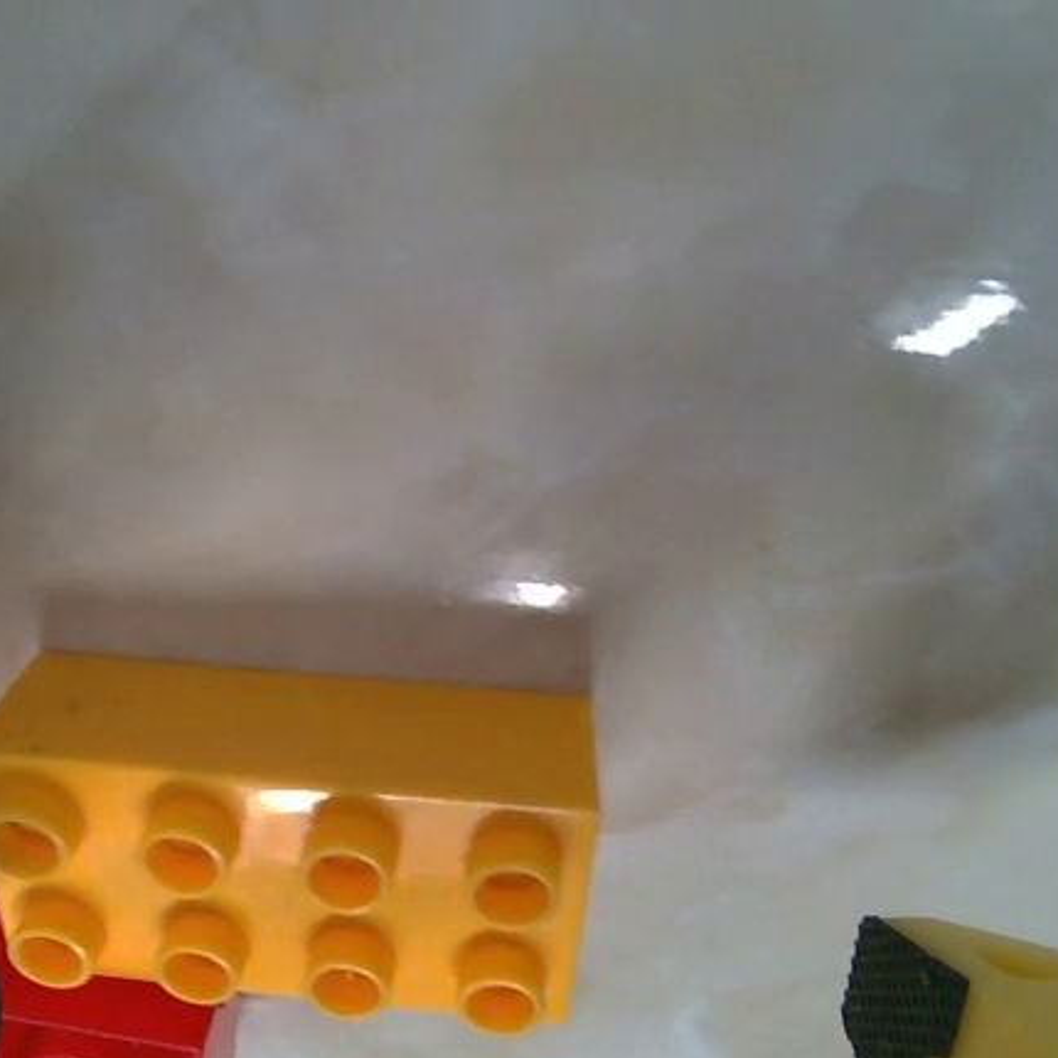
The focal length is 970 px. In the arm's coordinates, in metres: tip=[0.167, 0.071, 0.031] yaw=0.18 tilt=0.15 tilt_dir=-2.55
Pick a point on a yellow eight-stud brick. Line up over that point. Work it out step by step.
Yellow eight-stud brick: pixel (284, 840)
Spot straight below the gripper: (433, 912)
Error right in the image ~ -0.015 m
Error up in the image ~ 0.008 m
Image right, in the arm's axes = (cos(yaw), sin(yaw)) = (cos(0.18), sin(0.18)) = (0.984, 0.179)
Image up, in the arm's axes = (-sin(yaw), cos(yaw)) = (-0.179, 0.984)
Move = error right * image right + error up * image up = -0.015 * (0.984, 0.179) + 0.008 * (-0.179, 0.984) = (-0.016, 0.005) m
New position = tip + move = (0.167, 0.071) + (-0.016, 0.005) = (0.151, 0.076) m
Length of the move = sqrt((-0.016)**2 + 0.005**2) = 0.017 m
Lined up to begin with (within 0.02 m)? 0.017 < 0.02, so yes
